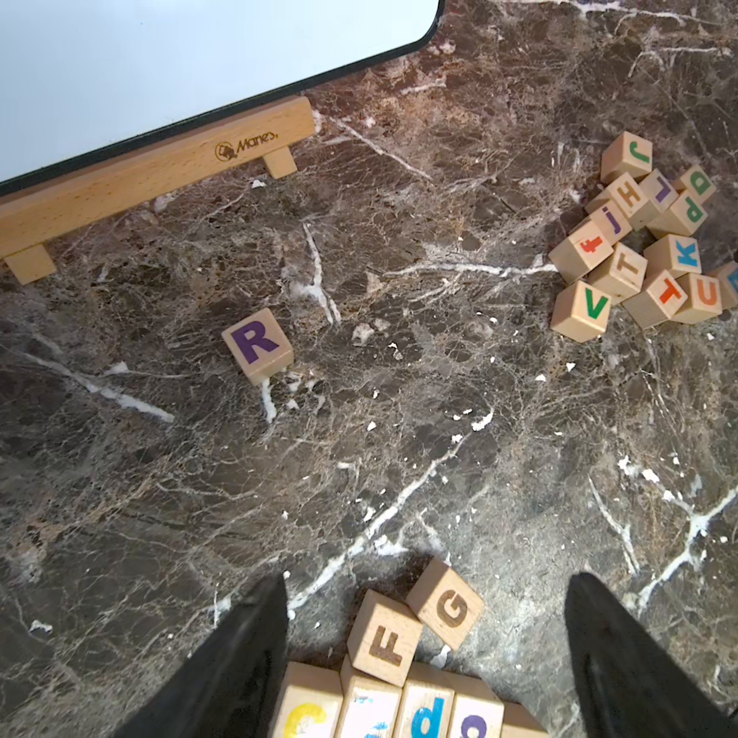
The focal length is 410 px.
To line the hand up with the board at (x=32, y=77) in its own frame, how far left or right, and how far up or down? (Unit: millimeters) It's 172 millimeters left and 109 millimeters up.
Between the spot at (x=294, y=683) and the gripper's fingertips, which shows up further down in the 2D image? The spot at (x=294, y=683) is further down in the 2D image.
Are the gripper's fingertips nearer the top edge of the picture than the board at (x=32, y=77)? No.
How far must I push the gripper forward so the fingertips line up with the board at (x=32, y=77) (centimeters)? Close to 15.3 centimeters.
